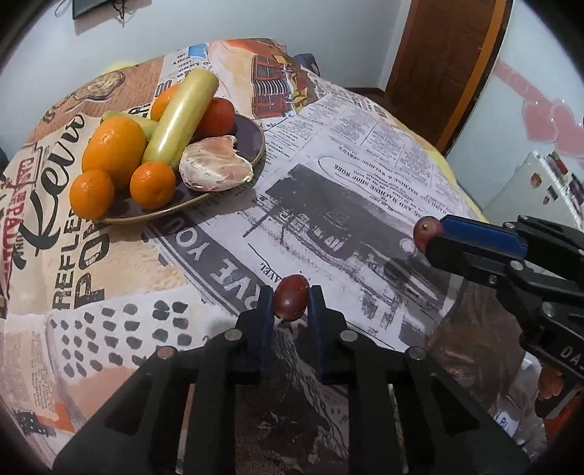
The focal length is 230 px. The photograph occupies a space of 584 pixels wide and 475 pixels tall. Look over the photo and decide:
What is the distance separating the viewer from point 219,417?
41 millimetres

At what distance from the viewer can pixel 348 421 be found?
0.278 ft

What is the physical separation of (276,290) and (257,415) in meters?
0.070

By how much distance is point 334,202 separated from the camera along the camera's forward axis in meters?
0.180

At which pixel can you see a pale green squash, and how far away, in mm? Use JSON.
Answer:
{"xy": [181, 118], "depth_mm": 148}

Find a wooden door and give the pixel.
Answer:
(442, 61)

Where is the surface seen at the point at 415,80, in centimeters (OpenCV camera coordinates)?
(103.6, -131.5, 135.3)

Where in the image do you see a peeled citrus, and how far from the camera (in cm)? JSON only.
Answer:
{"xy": [215, 168], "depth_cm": 12.9}

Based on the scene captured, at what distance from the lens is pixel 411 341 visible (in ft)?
0.396

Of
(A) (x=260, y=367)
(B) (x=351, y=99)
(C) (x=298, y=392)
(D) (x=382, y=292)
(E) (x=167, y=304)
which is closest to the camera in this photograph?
(A) (x=260, y=367)

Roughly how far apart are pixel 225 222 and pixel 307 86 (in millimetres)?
286

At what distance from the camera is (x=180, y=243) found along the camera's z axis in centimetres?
14.0

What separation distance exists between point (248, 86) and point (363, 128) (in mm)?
188

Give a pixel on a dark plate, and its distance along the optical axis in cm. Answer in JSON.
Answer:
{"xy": [252, 135], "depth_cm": 20.4}

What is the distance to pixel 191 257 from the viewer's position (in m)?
0.135

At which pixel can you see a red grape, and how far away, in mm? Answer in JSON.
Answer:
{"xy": [292, 296], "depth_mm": 114}

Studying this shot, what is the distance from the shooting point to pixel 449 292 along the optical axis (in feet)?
0.475

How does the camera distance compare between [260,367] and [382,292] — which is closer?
[260,367]

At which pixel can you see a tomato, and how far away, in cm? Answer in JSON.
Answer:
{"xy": [217, 117], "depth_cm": 18.8}

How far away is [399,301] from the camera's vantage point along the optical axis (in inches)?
5.35

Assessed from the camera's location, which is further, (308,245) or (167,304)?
(308,245)

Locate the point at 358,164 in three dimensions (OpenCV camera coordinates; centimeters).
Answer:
(6.6, -7.1, 20.9)

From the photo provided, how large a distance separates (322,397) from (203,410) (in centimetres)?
7.5
